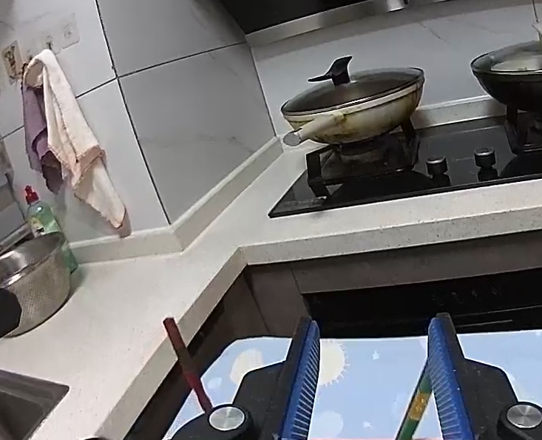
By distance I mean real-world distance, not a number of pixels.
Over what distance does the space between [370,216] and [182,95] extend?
1.630 feet

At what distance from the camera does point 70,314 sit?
0.81 m

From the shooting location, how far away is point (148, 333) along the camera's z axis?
0.65 metres

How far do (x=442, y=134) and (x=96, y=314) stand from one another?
858mm

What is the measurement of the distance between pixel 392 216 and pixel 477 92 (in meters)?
0.59

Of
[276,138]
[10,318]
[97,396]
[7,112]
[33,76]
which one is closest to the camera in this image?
[10,318]

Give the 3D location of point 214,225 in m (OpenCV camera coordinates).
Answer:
(-0.123, 0.011, 0.979)

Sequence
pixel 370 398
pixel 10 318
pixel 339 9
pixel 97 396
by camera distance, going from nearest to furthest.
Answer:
pixel 10 318
pixel 370 398
pixel 97 396
pixel 339 9

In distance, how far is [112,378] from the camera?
1.877 ft

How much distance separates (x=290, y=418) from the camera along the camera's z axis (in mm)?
82

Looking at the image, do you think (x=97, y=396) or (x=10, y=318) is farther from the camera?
(x=97, y=396)

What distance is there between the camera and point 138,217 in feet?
3.00

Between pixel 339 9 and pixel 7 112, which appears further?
pixel 339 9

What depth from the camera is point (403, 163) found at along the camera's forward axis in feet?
3.02

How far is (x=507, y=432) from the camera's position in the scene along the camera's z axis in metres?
0.07

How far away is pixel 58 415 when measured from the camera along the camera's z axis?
526 millimetres

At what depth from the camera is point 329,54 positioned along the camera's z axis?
3.941 feet

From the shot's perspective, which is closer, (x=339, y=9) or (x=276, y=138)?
(x=339, y=9)

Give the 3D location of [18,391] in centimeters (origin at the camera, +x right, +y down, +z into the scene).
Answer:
(-42.1, 26.5, 62.0)

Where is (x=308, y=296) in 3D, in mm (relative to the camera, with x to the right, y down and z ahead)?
(68, 141, 845)

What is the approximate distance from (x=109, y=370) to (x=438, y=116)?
0.99 metres

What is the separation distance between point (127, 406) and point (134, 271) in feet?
1.27

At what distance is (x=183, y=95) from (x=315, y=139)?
0.31 meters
